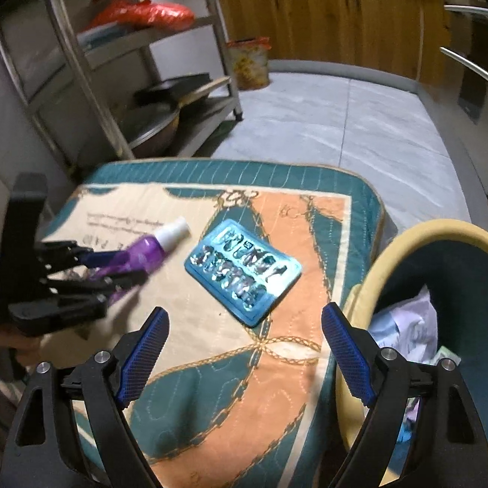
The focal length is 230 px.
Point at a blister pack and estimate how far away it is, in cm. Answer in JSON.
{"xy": [243, 271], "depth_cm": 19.9}
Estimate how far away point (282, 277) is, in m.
0.194
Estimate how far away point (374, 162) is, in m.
0.594
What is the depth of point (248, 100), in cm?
96.2
